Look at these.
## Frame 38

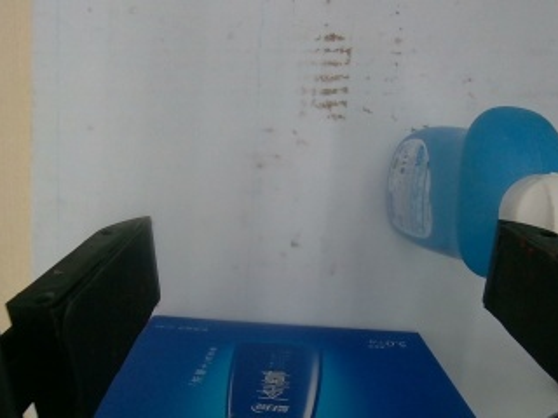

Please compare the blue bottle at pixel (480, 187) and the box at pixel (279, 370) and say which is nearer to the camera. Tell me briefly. That would be the blue bottle.
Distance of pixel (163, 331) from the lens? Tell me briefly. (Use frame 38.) 30.9 cm.
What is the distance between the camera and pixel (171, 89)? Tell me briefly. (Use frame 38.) That's 32.4 cm.
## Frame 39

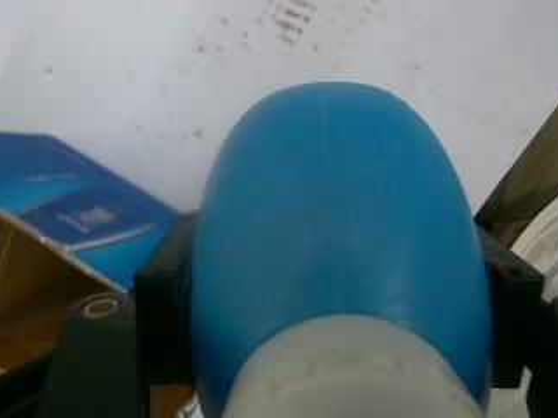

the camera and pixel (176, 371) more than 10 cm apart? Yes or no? No
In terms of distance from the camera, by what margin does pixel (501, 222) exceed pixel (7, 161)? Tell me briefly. Pixel (501, 222) sits 15.0 cm further back.
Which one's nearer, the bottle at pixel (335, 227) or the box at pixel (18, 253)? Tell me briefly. The bottle is the nearer one.
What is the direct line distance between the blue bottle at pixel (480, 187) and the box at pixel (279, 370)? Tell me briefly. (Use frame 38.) Best guess: 17.5 cm.
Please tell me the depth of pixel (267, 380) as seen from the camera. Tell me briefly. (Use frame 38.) It's 24.4 cm away.
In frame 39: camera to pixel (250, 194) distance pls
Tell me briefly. It's 8.2 cm away.
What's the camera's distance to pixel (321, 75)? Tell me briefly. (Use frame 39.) It's 33.2 cm away.
